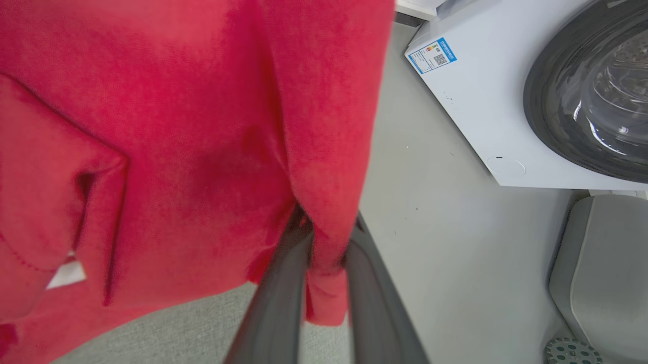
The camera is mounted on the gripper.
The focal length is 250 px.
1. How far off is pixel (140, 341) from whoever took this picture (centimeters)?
Somewhere near 12.3 cm.
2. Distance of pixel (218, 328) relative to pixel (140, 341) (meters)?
I get 0.038 m.
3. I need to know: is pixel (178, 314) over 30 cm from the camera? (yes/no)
No
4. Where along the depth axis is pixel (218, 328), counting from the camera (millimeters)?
Pixel (218, 328) sits about 142 mm away.
